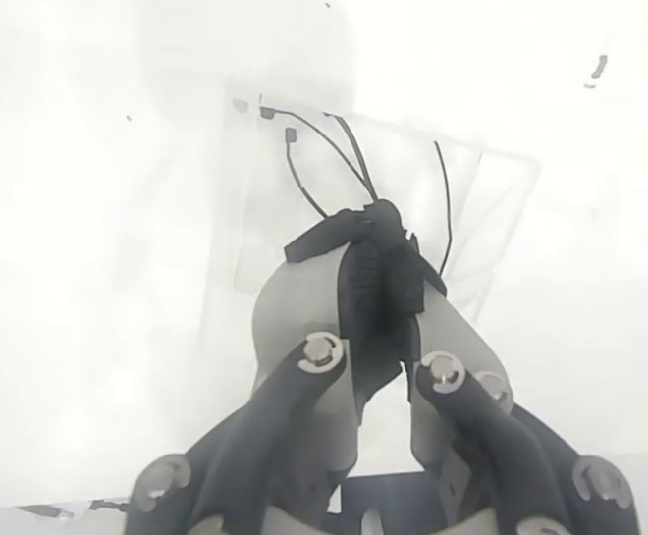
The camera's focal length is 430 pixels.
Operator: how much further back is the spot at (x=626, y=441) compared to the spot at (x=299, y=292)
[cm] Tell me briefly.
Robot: The spot at (x=626, y=441) is farther by 11.9 centimeters.
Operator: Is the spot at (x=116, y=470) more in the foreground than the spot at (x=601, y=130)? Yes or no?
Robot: no
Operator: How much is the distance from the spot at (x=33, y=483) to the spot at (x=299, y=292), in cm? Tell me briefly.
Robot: That's roughly 21.9 centimeters.
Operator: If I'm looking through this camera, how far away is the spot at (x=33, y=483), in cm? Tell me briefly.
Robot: It's about 24.9 centimeters away.
